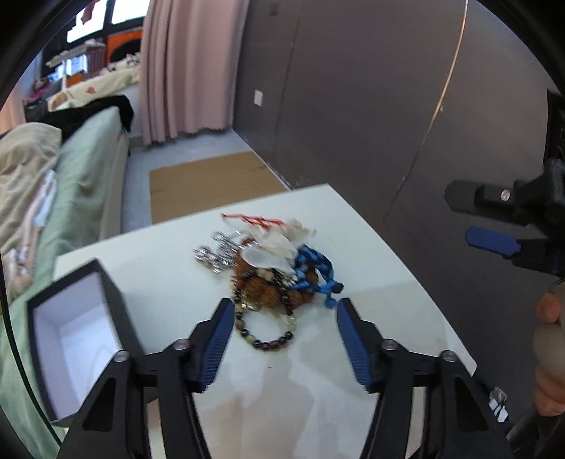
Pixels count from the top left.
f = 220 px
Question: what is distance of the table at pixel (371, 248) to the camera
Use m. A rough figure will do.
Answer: Approximately 0.27 m

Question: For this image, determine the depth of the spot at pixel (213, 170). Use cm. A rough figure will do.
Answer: Approximately 112 cm

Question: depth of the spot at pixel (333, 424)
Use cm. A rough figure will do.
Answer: Approximately 13 cm

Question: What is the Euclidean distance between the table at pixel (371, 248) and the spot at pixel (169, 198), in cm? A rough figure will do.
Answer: Approximately 96 cm

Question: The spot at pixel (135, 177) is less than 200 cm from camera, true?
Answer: Yes

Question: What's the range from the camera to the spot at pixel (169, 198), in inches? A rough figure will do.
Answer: Approximately 36 in

